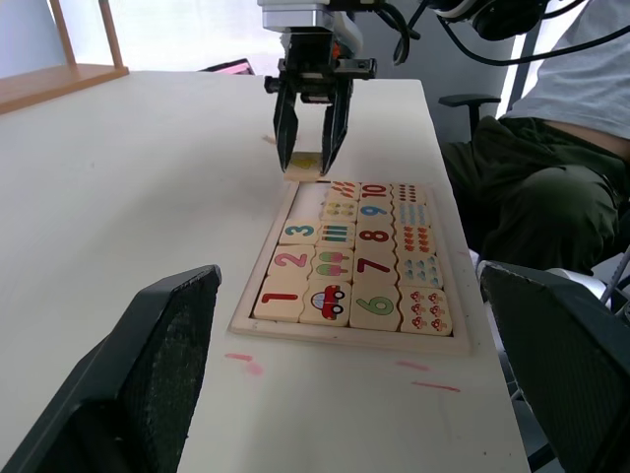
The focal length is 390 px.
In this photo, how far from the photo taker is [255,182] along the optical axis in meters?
0.371

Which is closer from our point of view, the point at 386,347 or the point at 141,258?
the point at 386,347

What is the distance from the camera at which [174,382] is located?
70 millimetres

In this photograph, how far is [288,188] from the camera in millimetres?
359

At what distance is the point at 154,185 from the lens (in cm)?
36.6

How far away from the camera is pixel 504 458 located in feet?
0.520

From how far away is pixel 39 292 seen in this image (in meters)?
0.238

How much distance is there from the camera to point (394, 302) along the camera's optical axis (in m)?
0.229

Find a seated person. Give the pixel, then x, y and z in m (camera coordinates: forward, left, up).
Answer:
[561, 127], at (0.965, -0.621, 0.270)

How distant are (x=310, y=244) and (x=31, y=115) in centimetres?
52.0

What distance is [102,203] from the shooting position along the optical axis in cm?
33.5

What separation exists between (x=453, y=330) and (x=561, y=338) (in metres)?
0.150

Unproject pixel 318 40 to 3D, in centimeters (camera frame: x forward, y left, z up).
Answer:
(29.3, -0.3, 14.7)

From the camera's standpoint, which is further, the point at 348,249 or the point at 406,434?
the point at 348,249

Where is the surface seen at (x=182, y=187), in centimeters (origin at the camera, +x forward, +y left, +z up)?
(36.3, 12.4, 4.4)

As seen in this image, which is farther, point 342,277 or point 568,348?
point 342,277

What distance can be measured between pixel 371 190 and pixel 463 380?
0.633 feet

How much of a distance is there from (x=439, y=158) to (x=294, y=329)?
0.295m
